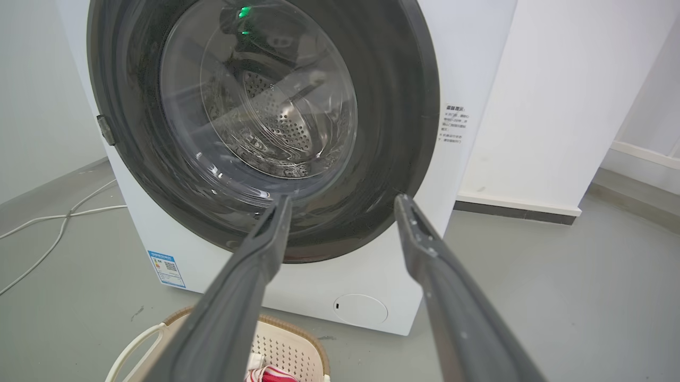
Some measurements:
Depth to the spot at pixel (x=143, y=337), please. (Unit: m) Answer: About 0.410 m
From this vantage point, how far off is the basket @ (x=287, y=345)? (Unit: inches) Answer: About 18.3 in
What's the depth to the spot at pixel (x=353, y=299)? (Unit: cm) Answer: About 53.6 cm
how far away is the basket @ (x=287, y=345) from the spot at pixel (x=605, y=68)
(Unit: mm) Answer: About 1132 mm
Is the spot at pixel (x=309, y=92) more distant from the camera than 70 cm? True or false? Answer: False
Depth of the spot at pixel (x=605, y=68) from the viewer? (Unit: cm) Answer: About 74.0 cm
